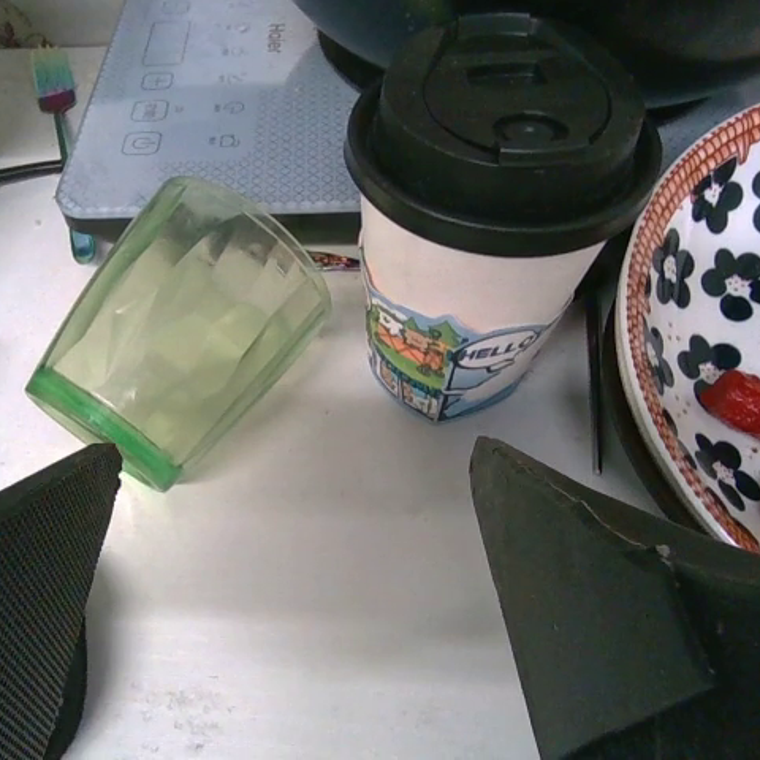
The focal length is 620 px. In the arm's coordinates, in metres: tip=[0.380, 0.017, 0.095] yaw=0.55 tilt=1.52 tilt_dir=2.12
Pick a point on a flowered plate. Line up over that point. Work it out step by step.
Flowered plate: pixel (706, 293)
Where the gripper would land: (291, 580)
Error right in the image ≈ 0.153 m
Error up in the image ≈ 0.085 m
Image right, in the arm's axes = (cos(yaw), sin(yaw)) = (cos(0.55), sin(0.55)) = (0.853, 0.523)
Image up, in the arm's axes = (-sin(yaw), cos(yaw)) = (-0.523, 0.853)
Move = error right * image right + error up * image up = 0.153 * (0.853, 0.523) + 0.085 * (-0.523, 0.853) = (0.086, 0.153) m
Goal = tip + move = (0.380, 0.017) + (0.086, 0.153) = (0.466, 0.170) m
Distance to move = sqrt(0.086^2 + 0.153^2) = 0.176 m
Lined up before moving (within 0.02 m)? 0.176 >= 0.02, so no
